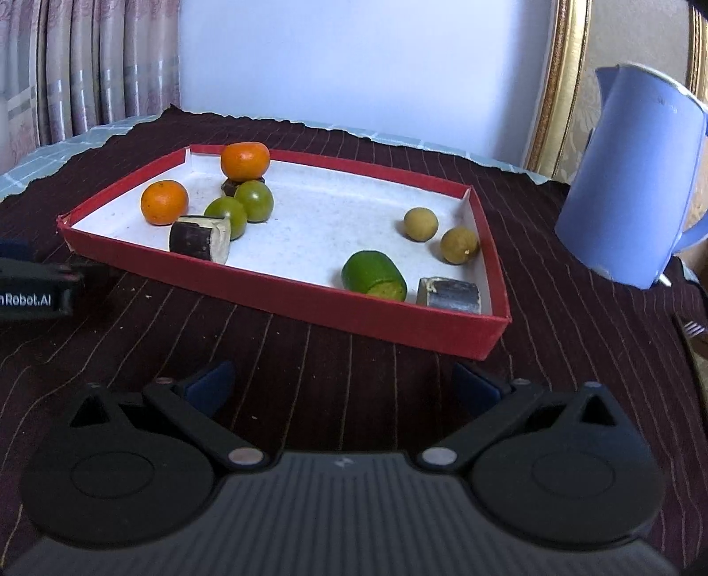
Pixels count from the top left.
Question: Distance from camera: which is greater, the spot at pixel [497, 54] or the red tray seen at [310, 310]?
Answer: That would be the spot at pixel [497, 54].

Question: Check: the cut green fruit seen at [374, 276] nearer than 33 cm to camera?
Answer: Yes.

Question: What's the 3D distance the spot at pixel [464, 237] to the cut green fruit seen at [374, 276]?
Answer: Just about 9.5 cm.

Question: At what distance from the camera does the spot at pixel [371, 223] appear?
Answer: I'd estimate 27.4 cm.

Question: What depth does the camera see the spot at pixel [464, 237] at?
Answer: 22.8 cm, roughly.

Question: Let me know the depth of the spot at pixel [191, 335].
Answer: The spot at pixel [191, 335] sits about 16.4 cm away.

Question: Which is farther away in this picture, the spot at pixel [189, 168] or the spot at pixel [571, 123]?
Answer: That's the spot at pixel [571, 123].

